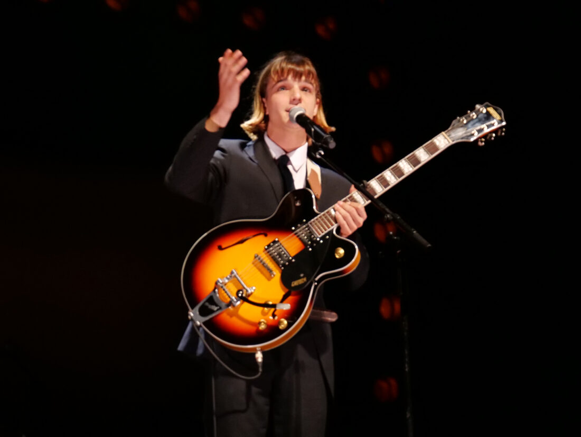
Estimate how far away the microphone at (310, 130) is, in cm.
415.7
